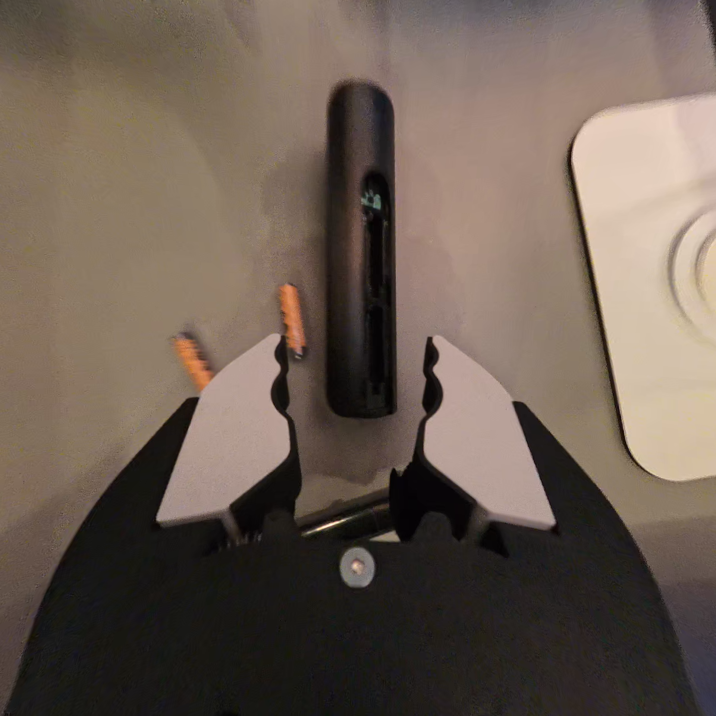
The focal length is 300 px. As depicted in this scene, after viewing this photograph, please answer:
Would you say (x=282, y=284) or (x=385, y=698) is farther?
(x=282, y=284)

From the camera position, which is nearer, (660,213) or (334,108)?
(334,108)

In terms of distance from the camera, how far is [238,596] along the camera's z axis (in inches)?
1.80

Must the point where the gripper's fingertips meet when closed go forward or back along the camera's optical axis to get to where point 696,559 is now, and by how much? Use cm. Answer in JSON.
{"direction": "forward", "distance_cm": 3.5}

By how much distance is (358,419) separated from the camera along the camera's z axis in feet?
0.594

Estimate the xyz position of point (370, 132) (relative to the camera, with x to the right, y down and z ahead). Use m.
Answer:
(0.006, -0.106, 0.141)

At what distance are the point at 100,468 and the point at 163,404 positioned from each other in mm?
52

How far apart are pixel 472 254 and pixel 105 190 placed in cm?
23.1

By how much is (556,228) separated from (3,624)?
1.330ft

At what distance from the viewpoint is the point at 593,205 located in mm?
183

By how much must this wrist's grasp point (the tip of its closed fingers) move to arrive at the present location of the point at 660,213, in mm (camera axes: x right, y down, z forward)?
(184, -79, 39)

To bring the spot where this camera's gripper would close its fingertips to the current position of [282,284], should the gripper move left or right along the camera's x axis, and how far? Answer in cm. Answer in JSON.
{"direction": "left", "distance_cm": 4.6}

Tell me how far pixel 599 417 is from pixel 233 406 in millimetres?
207

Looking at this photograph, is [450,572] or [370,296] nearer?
[450,572]

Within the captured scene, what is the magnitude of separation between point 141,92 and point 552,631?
302mm

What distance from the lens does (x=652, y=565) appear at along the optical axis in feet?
0.587

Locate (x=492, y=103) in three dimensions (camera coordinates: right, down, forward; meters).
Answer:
(0.085, -0.161, 0.190)

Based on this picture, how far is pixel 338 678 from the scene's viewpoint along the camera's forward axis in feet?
0.127

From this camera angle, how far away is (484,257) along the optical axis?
0.186 metres

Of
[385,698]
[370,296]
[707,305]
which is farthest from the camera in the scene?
[707,305]

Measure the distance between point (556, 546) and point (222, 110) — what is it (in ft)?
0.863

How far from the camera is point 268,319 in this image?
7.22 inches

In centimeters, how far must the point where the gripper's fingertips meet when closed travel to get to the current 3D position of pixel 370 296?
2.2

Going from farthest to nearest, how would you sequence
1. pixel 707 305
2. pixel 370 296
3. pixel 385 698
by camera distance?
pixel 707 305, pixel 370 296, pixel 385 698

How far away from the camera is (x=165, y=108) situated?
0.189m

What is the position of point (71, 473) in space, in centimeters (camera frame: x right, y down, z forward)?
(-17.0, 6.9, 17.8)

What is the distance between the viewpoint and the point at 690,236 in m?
0.177
